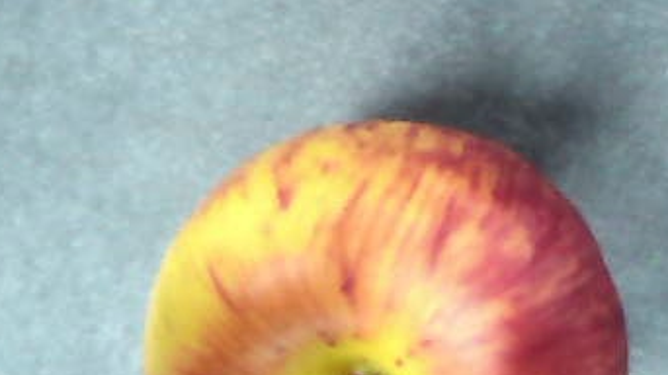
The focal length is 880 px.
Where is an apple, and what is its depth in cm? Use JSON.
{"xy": [385, 334], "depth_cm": 10.5}
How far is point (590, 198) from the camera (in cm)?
16.6
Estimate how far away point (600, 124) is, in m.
0.17
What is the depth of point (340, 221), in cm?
10.4
